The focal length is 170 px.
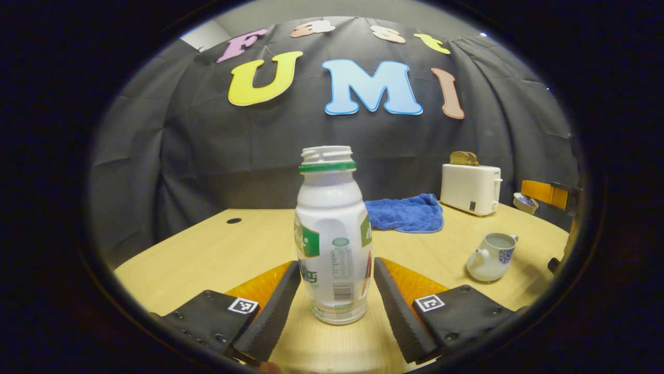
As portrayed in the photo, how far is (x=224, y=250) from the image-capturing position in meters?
0.302

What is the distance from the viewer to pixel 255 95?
52.1 centimetres

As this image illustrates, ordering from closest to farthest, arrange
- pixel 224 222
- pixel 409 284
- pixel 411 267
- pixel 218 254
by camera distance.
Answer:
pixel 409 284 → pixel 411 267 → pixel 218 254 → pixel 224 222

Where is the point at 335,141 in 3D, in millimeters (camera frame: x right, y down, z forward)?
(7, -191, 552)

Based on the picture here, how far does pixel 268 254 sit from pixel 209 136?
641 millimetres

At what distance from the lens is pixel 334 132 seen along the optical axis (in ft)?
1.794

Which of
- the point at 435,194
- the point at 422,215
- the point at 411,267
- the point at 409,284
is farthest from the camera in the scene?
the point at 435,194

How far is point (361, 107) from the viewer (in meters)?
0.530

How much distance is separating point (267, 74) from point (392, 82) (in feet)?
1.739

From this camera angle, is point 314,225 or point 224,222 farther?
point 224,222

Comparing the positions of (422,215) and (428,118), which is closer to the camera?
(422,215)

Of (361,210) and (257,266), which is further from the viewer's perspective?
(257,266)

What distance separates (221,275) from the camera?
210 mm

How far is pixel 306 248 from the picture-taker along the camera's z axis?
0.349 ft

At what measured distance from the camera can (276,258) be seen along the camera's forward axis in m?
0.287

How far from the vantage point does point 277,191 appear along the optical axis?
59.0cm

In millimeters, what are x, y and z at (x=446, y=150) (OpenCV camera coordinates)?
(458, -181, 542)

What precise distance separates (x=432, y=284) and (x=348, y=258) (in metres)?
0.067

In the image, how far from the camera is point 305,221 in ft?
0.343

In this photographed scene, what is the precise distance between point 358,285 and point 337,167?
10.7cm

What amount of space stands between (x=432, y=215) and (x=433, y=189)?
22.8cm

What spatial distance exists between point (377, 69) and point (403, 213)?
65.1cm

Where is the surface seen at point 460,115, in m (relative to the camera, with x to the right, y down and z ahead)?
(0.587, -0.390, 0.516)
